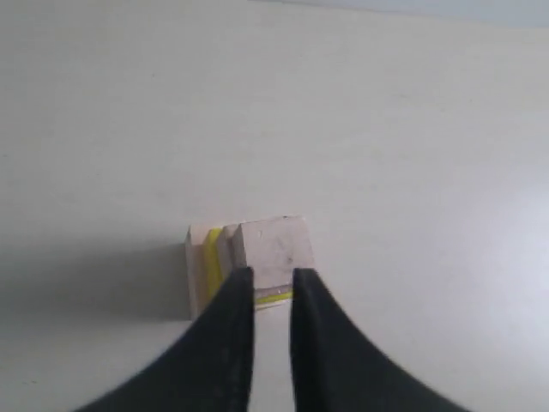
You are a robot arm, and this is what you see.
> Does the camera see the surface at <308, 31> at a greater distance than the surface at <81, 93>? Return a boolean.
True
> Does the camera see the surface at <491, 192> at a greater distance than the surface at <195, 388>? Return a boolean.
True
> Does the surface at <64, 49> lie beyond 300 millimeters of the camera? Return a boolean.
True
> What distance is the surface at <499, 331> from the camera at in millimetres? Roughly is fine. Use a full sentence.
In this image, the depth of the surface at <499, 331> is roughly 519 millimeters.
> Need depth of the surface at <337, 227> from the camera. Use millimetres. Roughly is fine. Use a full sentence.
The z-distance from the camera to the surface at <337, 227> is 510 millimeters.
